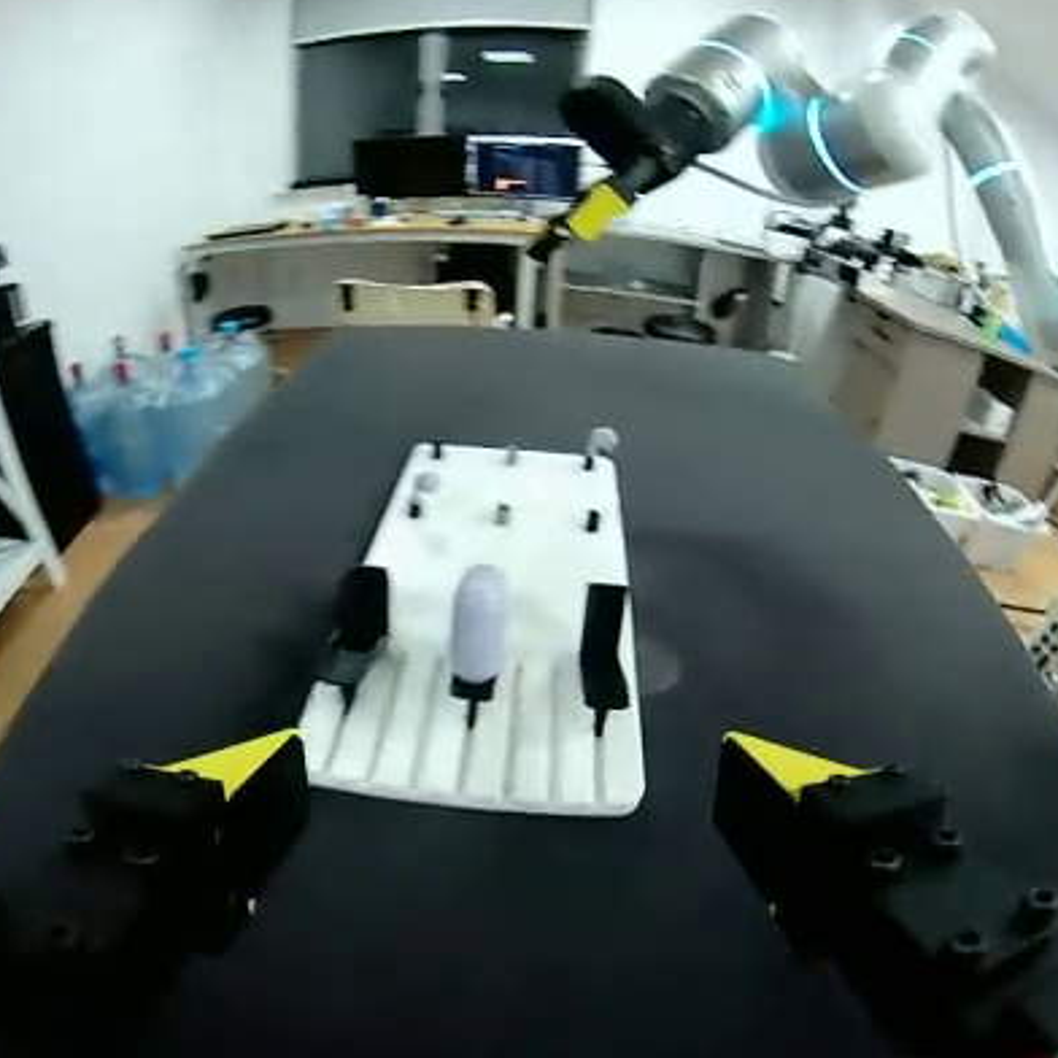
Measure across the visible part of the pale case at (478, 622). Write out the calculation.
Real size ≈ 5.3 cm
Endpoints: (474, 684), (483, 566)
Size in pixels = √((483 - 474)² + (684 - 566)²) = 118 px
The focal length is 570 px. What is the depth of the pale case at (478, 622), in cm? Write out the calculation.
Distance = focal length × real size / size in pixels = 570 × 5.3 / 118 = 25.6 cm
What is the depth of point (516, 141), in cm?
214.9
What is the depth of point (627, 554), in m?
0.368
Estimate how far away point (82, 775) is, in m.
0.208
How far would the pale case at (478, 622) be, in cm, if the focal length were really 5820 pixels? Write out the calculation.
Distance = focal length × real size / size in pixels = 5820 × 5.3 / 118 = 261.4 cm
